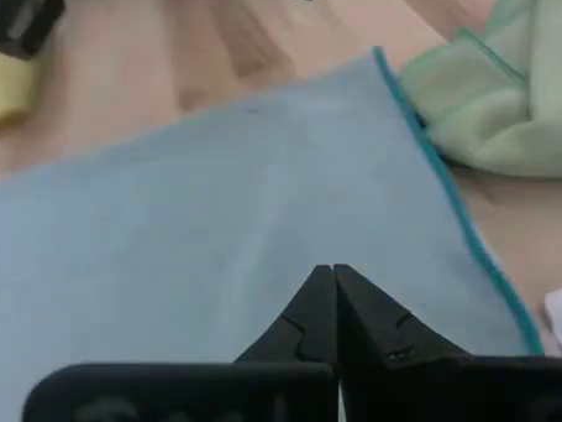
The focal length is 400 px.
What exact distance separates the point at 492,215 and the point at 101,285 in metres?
0.19

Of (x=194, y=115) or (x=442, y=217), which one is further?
(x=194, y=115)

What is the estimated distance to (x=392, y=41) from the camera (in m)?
0.26

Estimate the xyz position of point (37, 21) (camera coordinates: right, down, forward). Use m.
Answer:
(-0.087, -0.067, 0.143)

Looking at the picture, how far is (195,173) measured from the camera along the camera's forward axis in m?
0.24

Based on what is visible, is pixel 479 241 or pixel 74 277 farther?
pixel 74 277

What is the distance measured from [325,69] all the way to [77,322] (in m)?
0.20

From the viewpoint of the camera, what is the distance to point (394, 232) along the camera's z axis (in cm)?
18.2

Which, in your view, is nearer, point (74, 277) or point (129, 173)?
point (74, 277)

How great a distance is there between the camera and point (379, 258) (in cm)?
17.7

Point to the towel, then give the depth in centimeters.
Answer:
(262, 209), 20.9 centimeters

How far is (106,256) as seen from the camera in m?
0.22

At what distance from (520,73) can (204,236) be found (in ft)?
0.58

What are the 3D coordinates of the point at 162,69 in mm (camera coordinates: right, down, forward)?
(-91, -108, 310)

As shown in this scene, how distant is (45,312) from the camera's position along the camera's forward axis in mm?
206

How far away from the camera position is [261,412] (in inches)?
1.41

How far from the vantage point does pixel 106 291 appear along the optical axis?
0.20 metres

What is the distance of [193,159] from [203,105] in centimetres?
4.8
